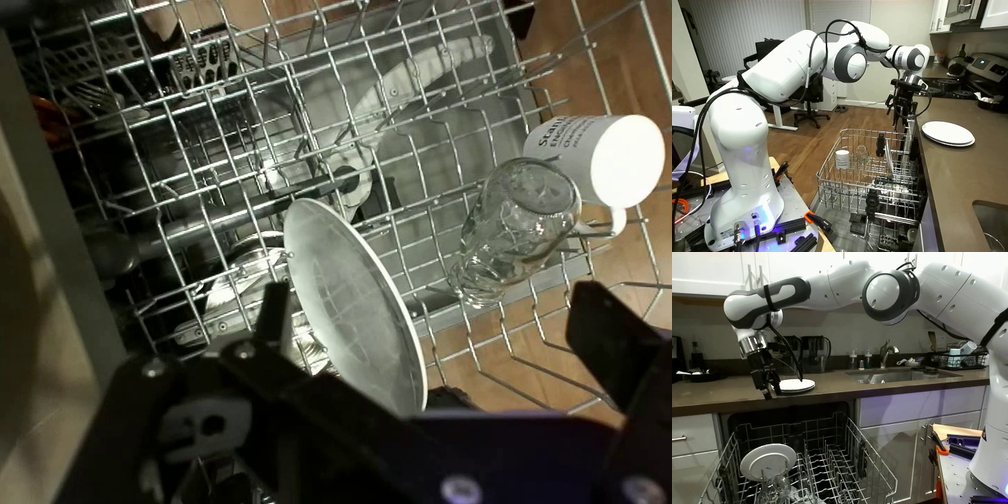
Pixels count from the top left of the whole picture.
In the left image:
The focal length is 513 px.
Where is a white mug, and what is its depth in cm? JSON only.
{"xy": [625, 160], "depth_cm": 45.0}
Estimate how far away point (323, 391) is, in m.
0.09
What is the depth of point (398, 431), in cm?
8.3
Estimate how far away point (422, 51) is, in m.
0.52
